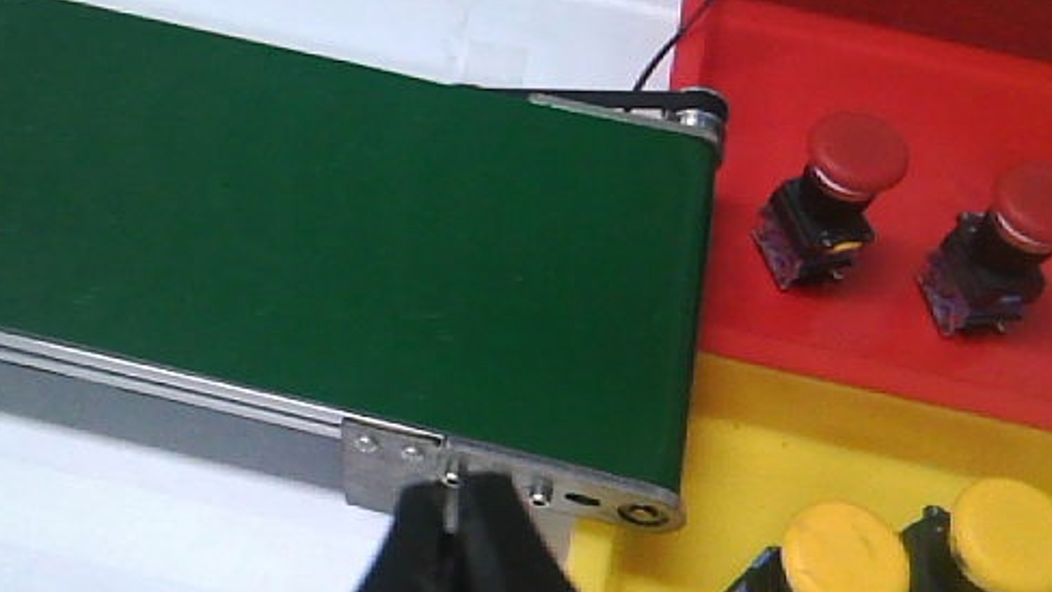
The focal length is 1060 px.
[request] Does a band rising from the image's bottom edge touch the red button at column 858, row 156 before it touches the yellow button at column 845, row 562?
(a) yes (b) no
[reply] (b) no
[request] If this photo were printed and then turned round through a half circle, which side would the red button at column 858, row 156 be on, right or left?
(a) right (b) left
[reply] (b) left
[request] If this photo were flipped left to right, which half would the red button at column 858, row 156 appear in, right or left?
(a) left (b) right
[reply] (a) left
